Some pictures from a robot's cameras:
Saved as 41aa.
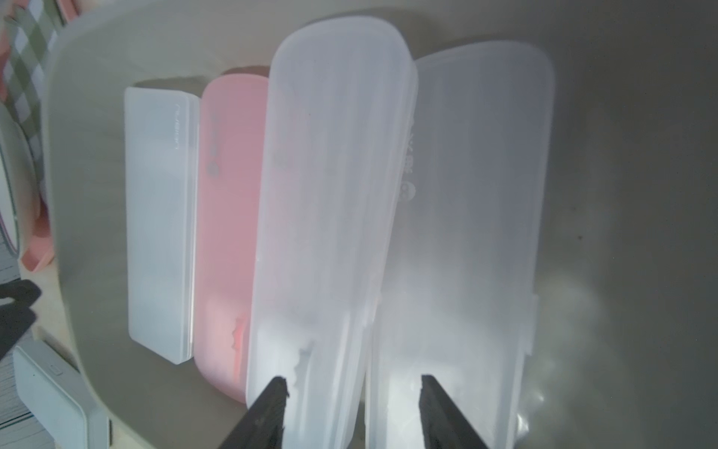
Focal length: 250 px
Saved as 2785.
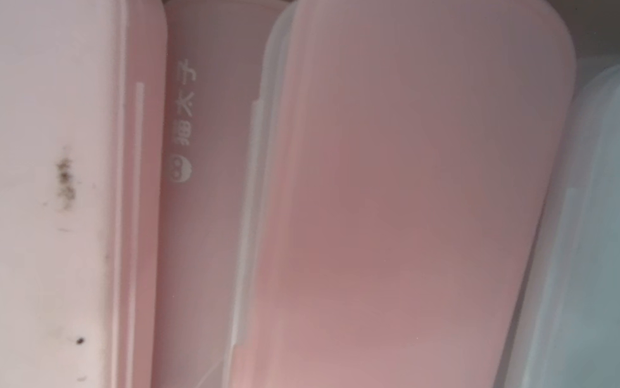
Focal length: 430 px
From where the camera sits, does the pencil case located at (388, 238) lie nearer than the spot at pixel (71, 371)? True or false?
True

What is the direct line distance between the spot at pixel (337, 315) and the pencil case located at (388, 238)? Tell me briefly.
23 mm

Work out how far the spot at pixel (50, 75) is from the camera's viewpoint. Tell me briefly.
About 121 mm.

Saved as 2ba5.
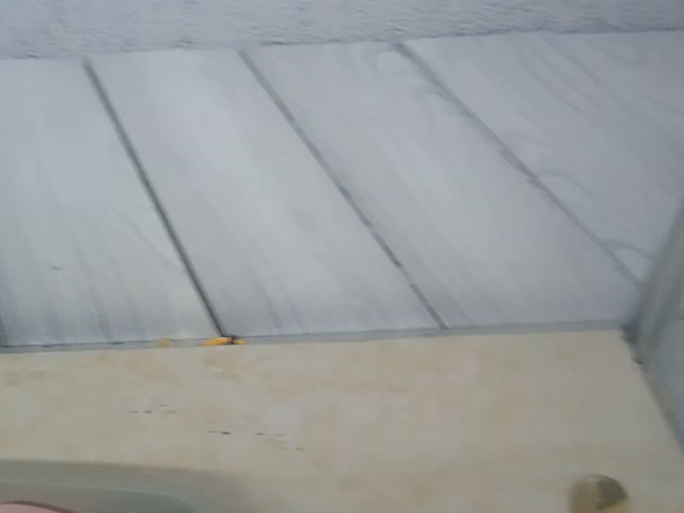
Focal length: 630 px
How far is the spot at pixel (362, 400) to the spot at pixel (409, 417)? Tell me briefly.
Around 46 mm.

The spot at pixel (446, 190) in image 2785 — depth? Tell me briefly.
Somewhere near 105 mm.

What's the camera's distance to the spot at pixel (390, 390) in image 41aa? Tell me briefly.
Its depth is about 152 mm.

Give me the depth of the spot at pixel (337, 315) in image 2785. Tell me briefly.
Estimated at 110 mm.

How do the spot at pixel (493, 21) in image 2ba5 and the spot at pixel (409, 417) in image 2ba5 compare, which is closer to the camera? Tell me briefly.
The spot at pixel (409, 417) in image 2ba5 is closer.

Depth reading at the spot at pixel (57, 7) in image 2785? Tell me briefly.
The depth is 119 mm.

